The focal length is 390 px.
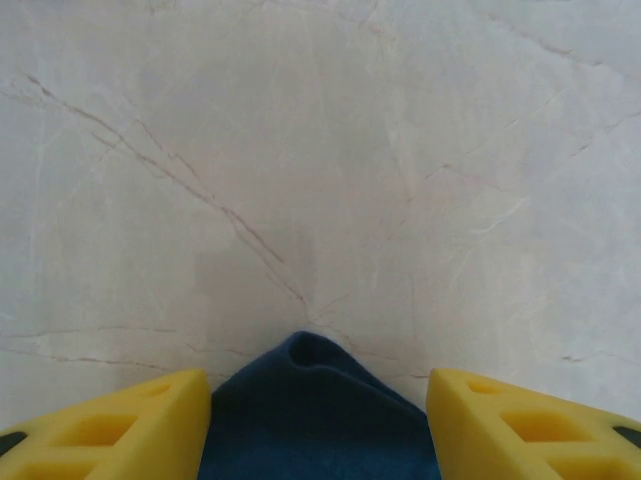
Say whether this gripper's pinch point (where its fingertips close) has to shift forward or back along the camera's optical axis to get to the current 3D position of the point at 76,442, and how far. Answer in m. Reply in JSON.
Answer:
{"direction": "back", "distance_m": 0.026}

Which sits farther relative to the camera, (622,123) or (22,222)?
(622,123)

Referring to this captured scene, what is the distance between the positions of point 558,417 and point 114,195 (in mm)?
103

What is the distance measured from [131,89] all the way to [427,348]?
0.10 metres

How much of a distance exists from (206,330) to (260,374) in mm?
17

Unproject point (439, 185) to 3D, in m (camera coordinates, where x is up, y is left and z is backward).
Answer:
(0.015, -0.034, -0.106)

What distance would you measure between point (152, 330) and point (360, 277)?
0.171ft

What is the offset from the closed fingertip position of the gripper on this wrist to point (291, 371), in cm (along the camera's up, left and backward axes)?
(0.4, 0.6, -0.1)

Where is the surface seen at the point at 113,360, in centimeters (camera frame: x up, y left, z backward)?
(-2.8, 4.7, -9.1)

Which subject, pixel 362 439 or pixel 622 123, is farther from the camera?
pixel 622 123

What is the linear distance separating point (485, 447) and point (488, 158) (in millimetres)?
75

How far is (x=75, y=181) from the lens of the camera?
9.3cm

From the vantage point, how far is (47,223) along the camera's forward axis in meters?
0.09

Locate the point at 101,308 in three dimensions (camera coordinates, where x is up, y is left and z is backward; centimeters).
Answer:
(-1.6, 5.0, -9.2)

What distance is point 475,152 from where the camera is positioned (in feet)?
0.36

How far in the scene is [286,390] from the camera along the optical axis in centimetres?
9.4

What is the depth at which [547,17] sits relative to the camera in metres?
0.12

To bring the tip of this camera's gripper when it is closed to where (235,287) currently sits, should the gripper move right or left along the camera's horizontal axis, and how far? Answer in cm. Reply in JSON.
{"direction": "left", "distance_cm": 2.0}

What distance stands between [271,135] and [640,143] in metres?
0.11

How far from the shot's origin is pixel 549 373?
4.20 inches

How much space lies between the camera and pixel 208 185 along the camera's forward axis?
0.10 m

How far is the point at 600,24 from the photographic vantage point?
0.385 ft

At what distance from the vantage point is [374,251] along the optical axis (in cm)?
10.2

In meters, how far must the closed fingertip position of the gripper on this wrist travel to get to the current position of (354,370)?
0.01
